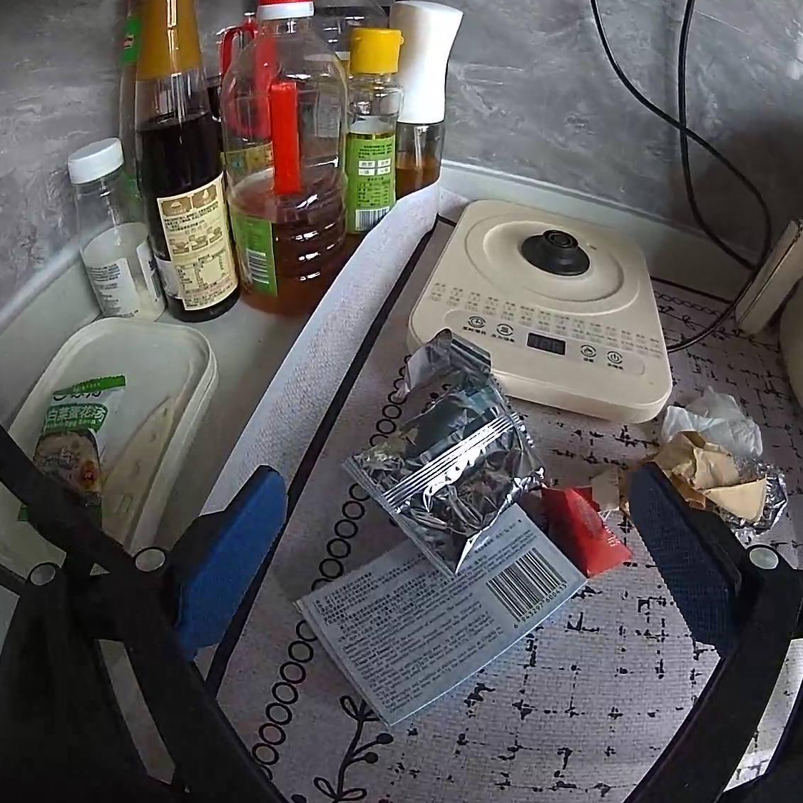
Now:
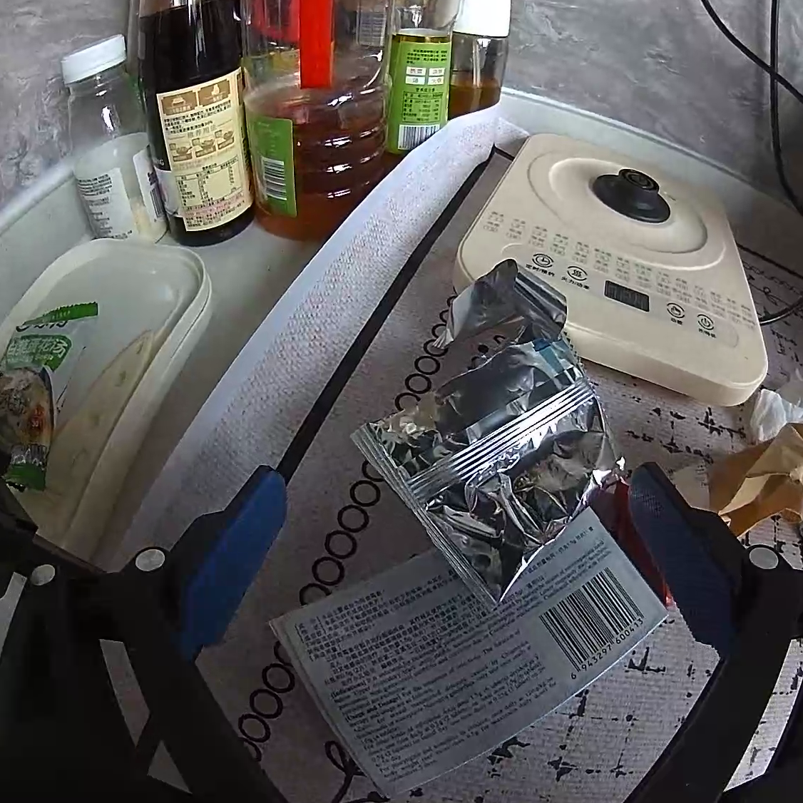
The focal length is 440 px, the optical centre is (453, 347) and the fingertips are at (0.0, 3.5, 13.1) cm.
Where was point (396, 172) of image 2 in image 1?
[356, 254]
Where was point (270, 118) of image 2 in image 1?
[253, 218]
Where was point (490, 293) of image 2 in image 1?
[434, 354]
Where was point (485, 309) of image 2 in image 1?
[432, 366]
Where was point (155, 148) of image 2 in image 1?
[155, 240]
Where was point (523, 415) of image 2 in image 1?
[460, 442]
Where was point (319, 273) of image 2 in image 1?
[303, 346]
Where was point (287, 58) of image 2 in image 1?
[258, 153]
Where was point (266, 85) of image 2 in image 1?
[243, 182]
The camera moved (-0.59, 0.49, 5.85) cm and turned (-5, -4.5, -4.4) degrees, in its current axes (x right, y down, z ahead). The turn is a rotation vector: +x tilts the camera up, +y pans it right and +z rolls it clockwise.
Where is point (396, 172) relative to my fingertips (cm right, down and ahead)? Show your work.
Match in image 1: (356, 254)
Lens distortion: too large to triangulate
Estimated depth: about 22.5 cm
Right of the camera: about -3.1 cm
Down from the camera: about -9.5 cm
Offset = (right, down, depth) - fingertips = (-3.1, -9.5, 22.5) - (0.0, 3.5, 13.1) = (-3.1, -13.0, 9.4) cm
Between the fingers? no
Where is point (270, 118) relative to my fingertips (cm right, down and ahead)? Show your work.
Match in image 1: (253, 218)
Lens distortion: too large to triangulate
Estimated depth: about 18.5 cm
Right of the camera: about -9.2 cm
Down from the camera: about -11.5 cm
Offset = (right, down, depth) - fingertips = (-9.2, -11.5, 18.5) - (0.0, 3.5, 13.1) = (-9.2, -15.0, 5.4) cm
Between the fingers? no
